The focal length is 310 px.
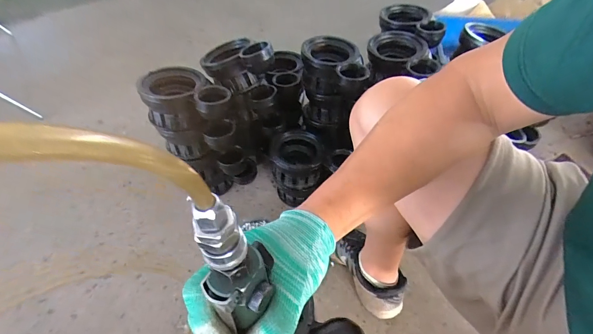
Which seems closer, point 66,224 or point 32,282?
point 32,282

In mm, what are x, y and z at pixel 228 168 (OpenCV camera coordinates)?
(-165, 5, 751)

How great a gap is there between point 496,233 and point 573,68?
0.21 meters

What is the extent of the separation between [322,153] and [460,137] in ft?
1.65

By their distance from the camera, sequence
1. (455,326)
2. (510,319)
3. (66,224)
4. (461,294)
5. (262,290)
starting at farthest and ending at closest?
(66,224) > (455,326) > (461,294) > (510,319) > (262,290)

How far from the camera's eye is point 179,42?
1.35m

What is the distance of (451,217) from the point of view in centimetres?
38.9

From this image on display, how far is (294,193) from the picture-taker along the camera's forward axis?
0.83 metres

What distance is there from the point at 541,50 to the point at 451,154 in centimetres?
11.4

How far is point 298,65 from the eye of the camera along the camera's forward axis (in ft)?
2.92

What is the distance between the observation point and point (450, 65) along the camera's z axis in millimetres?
327

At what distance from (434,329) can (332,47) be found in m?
0.72

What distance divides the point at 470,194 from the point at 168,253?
0.71 metres

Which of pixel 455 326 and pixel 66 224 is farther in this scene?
pixel 66 224

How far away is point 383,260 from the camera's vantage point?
62.5cm

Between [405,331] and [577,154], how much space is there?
0.72 meters

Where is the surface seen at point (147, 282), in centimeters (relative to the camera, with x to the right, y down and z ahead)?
(-35.8, 27.7, 74.2)

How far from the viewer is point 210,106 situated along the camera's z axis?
0.63 metres

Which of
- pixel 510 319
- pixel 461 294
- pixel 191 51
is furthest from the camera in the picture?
pixel 191 51

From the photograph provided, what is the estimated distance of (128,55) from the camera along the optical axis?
1469 mm

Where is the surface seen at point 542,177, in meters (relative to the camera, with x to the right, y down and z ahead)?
(0.297, 0.012, 0.372)

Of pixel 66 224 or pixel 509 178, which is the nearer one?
pixel 509 178

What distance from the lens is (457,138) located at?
0.31 meters
